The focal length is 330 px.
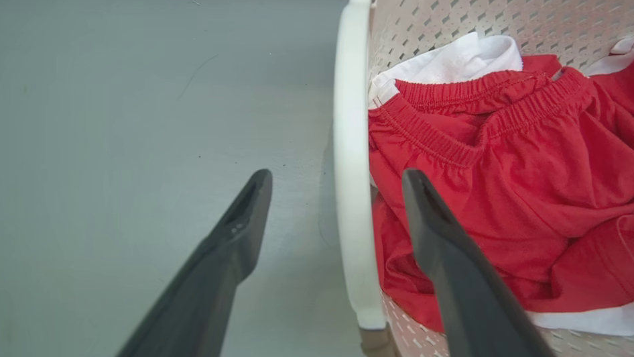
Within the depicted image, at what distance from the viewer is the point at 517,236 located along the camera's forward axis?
0.20 m

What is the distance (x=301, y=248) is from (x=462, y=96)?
0.541 feet

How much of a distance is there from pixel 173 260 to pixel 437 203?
23.0cm

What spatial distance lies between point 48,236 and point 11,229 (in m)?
0.03

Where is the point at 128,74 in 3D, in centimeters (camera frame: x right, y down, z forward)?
(-15.7, -8.7, 27.6)

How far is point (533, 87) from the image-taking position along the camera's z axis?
20.0 centimetres

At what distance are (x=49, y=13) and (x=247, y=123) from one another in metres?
0.20

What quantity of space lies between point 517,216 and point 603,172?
0.06m

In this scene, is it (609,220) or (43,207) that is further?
(43,207)

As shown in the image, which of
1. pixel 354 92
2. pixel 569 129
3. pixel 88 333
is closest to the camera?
pixel 354 92

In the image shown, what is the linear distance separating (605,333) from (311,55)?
0.28 meters

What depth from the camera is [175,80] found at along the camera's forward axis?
0.28 m

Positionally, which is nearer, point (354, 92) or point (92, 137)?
point (354, 92)

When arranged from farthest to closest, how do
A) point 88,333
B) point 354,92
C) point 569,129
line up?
point 88,333, point 569,129, point 354,92

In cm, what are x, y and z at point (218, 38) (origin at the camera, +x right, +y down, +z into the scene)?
(-8.4, -12.0, 27.9)

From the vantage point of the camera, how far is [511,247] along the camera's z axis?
0.696 ft

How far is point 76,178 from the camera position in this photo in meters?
0.27

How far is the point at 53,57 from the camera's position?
0.28 m

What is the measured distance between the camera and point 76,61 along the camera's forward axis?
27.7cm

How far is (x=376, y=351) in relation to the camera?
105 millimetres

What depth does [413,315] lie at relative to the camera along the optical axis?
198 millimetres

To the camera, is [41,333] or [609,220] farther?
[41,333]

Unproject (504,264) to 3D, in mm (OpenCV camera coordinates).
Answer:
(126, 58, 210)
